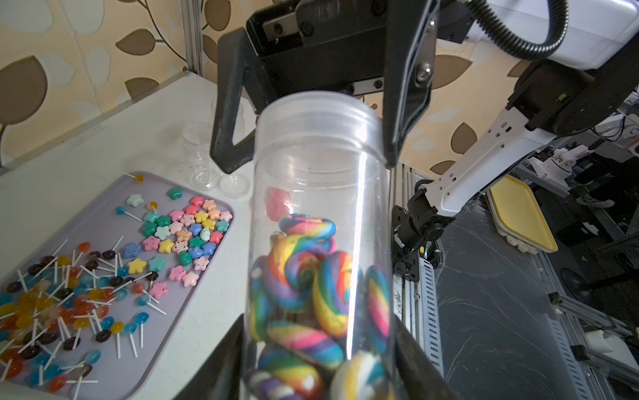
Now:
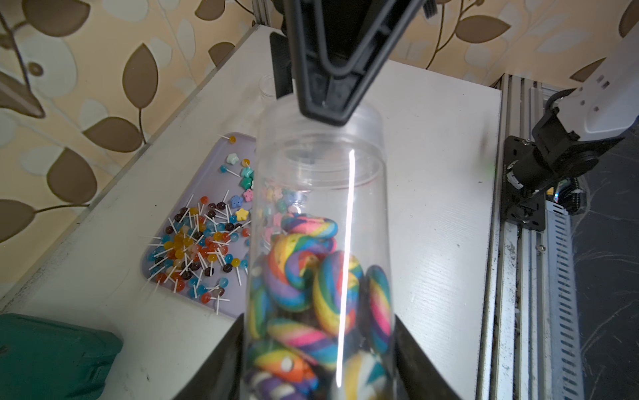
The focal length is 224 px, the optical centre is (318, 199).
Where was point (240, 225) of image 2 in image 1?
[132, 279]
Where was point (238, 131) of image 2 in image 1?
[147, 171]
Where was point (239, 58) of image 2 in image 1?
[161, 97]
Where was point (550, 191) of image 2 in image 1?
[422, 250]
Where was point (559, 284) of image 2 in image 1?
[429, 326]
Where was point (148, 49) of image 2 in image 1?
[39, 63]
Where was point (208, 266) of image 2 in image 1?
[71, 336]
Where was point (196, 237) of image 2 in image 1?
[60, 296]
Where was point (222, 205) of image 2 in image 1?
[110, 254]
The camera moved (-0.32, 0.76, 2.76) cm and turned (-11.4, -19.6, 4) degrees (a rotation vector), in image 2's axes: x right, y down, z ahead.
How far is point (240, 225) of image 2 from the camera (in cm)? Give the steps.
In image 1: (132, 279)
Lens distortion: small
Corrected for the turn = (132, 279) rotated by (11.4, 19.6, -4) degrees = (244, 229)
Disparity in x = 244 - 240 = 4 px, too small to triangulate
Estimated depth ~ 39.8 cm
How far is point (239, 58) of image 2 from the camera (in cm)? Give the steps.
In image 1: (161, 97)
Lens distortion: small, but non-square pixels can throw off triangulation
Estimated depth ~ 61.9 cm
